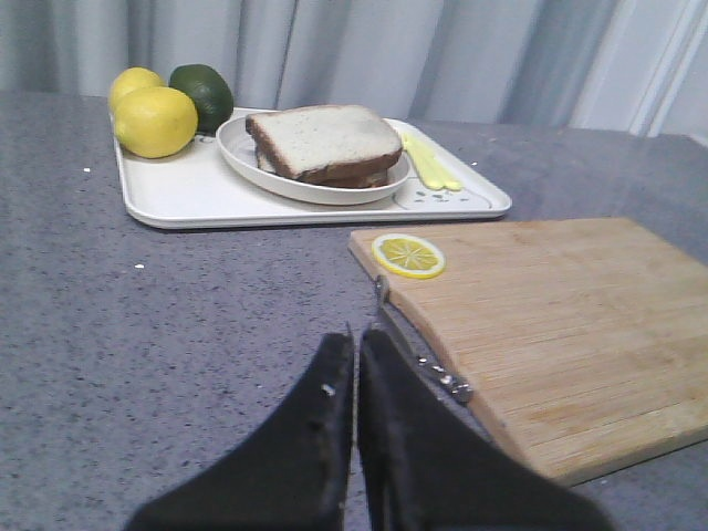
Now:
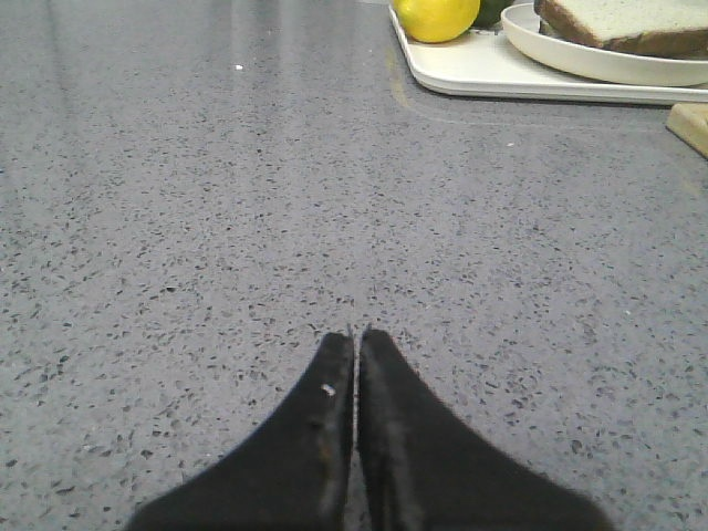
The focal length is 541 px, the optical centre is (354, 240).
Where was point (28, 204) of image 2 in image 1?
out of view
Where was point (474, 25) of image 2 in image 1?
[197, 134]
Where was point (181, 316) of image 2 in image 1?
out of view
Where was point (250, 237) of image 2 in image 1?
out of view
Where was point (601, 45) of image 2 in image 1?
[295, 177]
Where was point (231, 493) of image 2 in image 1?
on the gripper
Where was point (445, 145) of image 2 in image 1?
[153, 299]
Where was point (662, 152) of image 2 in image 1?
[340, 278]
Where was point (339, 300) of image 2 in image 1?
out of view
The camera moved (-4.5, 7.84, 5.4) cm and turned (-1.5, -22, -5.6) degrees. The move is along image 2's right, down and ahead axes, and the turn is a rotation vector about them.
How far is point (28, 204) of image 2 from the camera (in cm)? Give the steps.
Match in image 1: out of view, so can't triangulate
Depth ≈ 24.3 cm
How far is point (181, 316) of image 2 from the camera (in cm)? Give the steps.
Match in image 1: out of view, so can't triangulate
Depth ≈ 19.0 cm
